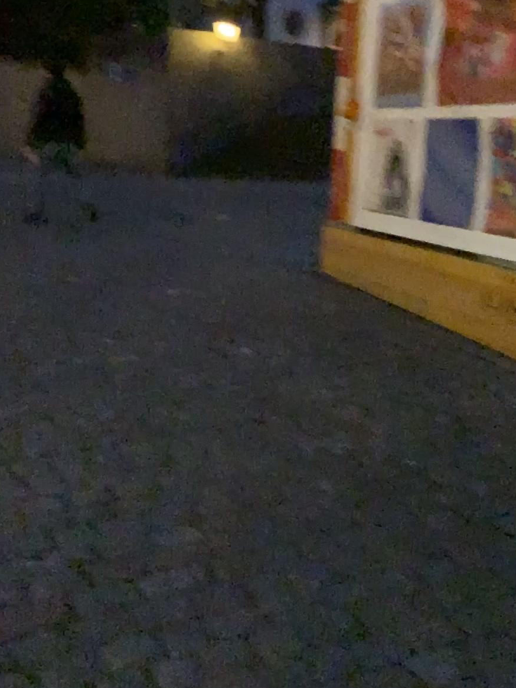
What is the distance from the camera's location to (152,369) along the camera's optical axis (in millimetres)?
4444

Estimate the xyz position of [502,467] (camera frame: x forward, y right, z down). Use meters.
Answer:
(3.27, 0.85, 0.43)

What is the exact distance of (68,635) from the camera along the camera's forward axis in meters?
2.36

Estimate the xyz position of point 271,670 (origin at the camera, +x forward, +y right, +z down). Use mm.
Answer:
(2212, 34, 739)

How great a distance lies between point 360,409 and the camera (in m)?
3.89

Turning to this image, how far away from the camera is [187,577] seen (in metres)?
2.61

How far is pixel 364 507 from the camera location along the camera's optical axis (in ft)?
9.87

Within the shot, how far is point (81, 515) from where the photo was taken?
2.97 m

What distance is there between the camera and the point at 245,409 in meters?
3.92

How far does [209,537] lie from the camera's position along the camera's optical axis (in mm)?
2825

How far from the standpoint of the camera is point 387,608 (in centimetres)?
244
